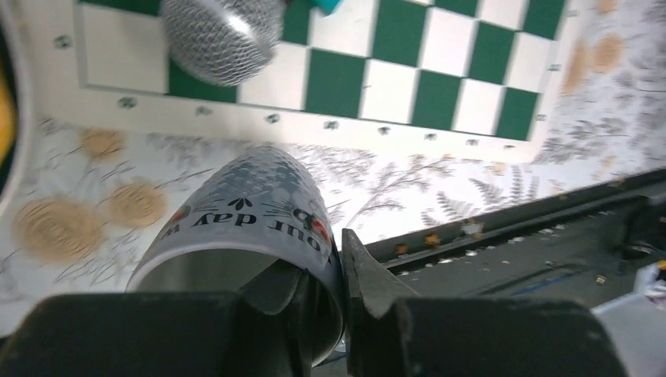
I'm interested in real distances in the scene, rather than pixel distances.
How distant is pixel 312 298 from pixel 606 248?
376mm

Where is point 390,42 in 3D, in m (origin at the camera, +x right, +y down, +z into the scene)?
(0.034, -0.092, 0.207)

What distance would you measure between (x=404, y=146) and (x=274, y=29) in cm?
12.0

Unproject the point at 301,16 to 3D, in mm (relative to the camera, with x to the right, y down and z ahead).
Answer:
(-18, -97, 186)

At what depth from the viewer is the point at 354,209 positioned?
236 mm

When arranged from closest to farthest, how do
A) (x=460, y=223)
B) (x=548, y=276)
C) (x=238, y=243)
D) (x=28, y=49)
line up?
(x=238, y=243)
(x=28, y=49)
(x=460, y=223)
(x=548, y=276)

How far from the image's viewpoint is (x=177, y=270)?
0.123 meters

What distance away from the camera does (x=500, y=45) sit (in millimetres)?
233

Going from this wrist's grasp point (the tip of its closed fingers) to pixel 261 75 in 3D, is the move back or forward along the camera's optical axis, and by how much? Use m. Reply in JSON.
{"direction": "forward", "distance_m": 0.039}

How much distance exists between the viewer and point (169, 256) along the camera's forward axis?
0.091m

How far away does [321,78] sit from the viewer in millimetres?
200

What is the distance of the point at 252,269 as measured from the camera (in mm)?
145

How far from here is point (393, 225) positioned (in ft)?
0.824

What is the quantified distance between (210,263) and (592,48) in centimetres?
31.6

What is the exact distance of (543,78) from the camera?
0.254 metres

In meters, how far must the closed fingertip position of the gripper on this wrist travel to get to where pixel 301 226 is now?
0.042

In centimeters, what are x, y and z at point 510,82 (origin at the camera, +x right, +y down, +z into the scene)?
(12.9, -8.1, 24.5)

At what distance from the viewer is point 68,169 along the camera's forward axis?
173 mm

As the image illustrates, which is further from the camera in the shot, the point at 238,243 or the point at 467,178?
the point at 467,178

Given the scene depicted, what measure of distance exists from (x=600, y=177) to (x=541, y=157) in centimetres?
8.5

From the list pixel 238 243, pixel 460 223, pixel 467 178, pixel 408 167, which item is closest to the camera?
pixel 238 243

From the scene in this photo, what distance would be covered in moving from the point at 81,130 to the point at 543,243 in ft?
1.190

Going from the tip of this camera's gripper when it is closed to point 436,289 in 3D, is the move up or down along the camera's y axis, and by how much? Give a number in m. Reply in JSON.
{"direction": "down", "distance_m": 0.064}

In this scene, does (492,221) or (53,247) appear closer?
(53,247)

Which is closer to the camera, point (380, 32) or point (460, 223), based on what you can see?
point (380, 32)

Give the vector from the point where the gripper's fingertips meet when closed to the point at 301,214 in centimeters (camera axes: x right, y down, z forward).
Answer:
(-0.9, -1.1, -3.3)

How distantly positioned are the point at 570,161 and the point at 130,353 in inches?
13.69
